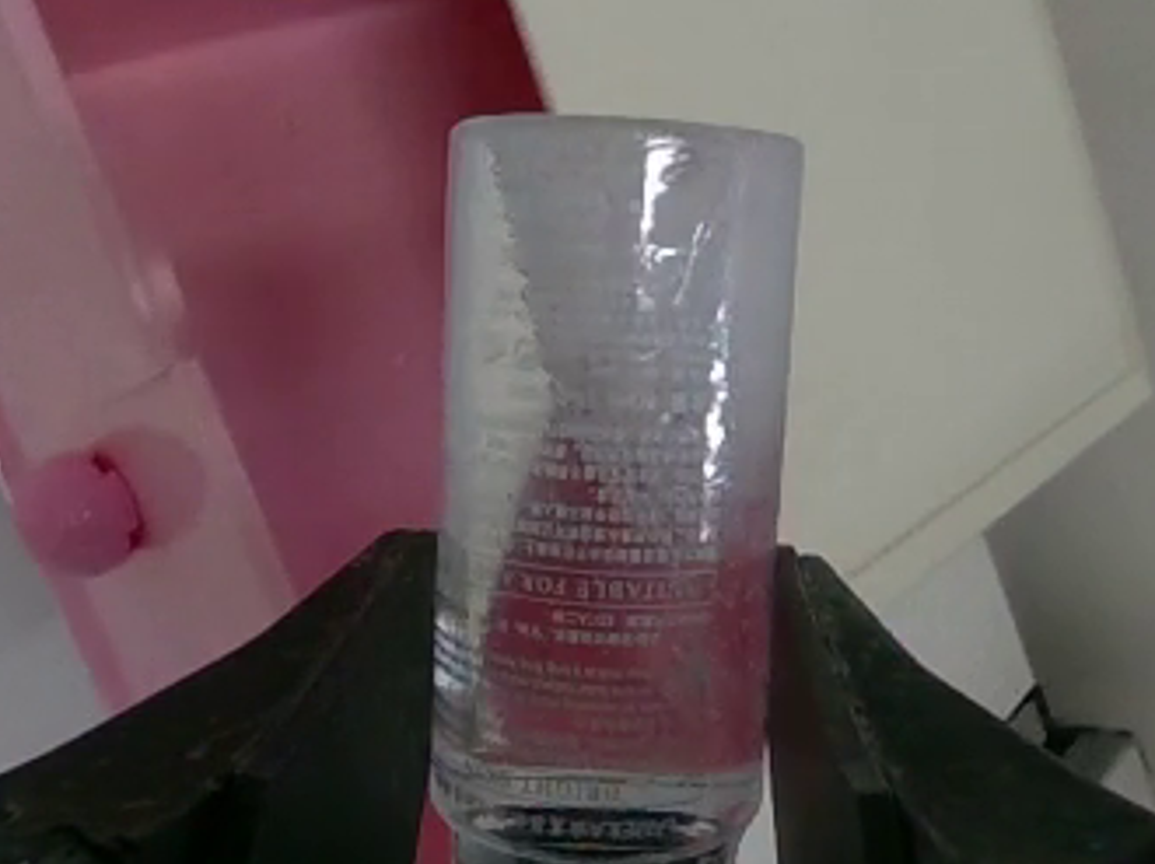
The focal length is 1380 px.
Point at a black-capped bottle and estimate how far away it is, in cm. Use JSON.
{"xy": [607, 498], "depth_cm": 12.0}
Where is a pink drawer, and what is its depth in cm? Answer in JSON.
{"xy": [288, 148], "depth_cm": 27.4}
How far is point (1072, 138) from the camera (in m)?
0.344
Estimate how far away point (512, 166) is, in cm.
11.8
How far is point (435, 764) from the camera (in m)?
0.135
